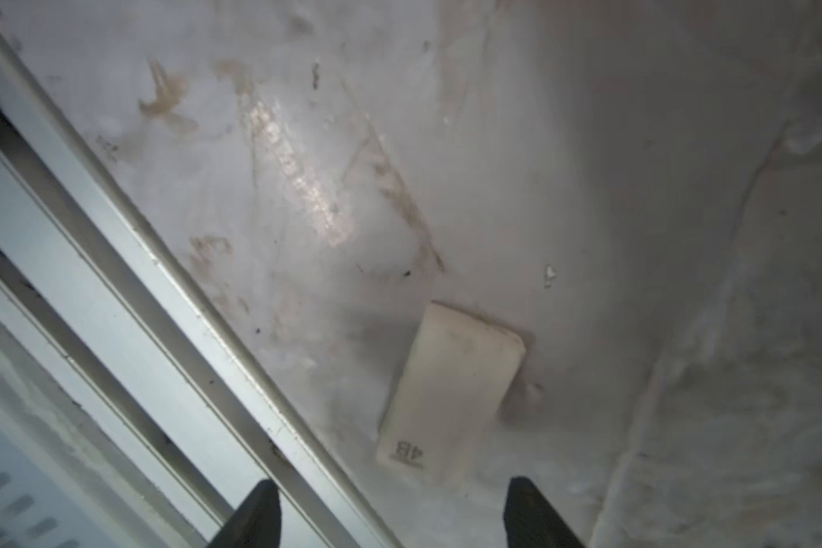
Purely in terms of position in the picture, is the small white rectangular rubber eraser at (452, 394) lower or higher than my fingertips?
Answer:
higher
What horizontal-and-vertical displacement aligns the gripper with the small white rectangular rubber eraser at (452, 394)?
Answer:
right by 1.4 cm, up by 2.0 cm
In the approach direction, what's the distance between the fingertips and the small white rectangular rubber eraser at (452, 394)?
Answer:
1.3 cm
